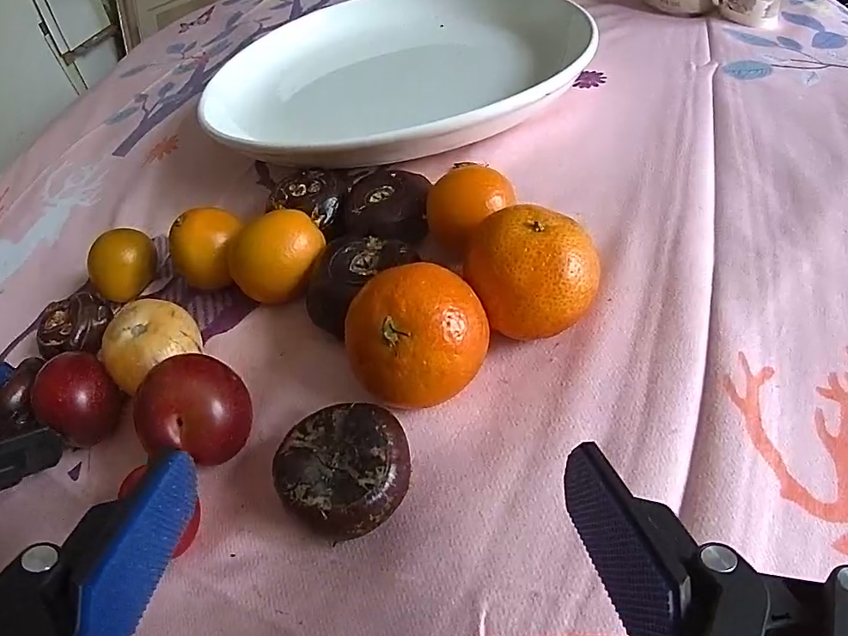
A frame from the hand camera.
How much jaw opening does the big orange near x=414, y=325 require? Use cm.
roughly 4.2 cm
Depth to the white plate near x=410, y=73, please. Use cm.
32.7 cm from the camera.
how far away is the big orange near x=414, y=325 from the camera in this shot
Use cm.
Close to 14.8 cm.
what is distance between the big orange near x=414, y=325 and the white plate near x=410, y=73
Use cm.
Approximately 24.1 cm.
